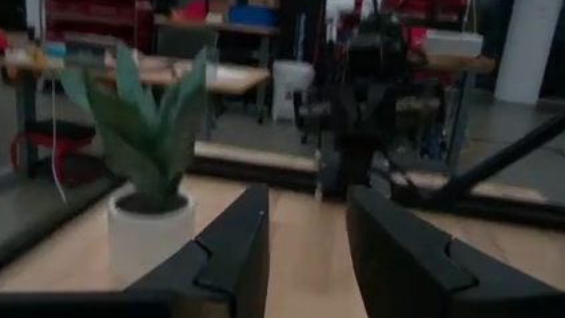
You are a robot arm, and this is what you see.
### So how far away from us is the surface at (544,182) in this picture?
353.4 cm

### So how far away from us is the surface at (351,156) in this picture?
70.8 cm

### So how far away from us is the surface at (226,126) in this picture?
439.8 cm

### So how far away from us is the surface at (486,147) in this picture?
438.3 cm

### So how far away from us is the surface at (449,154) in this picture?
260.0 cm

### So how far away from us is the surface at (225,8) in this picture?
466.3 cm

